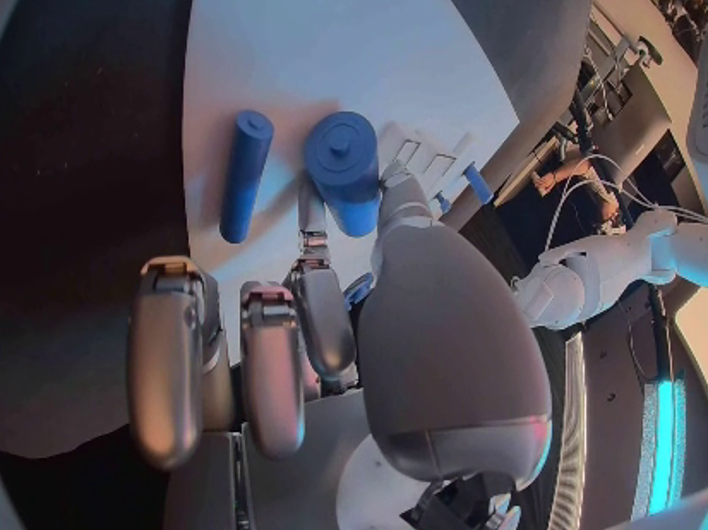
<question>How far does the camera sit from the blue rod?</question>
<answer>Depth: 7.9 cm.</answer>
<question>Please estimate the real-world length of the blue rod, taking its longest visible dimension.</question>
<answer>I'd say 5.1 cm.</answer>
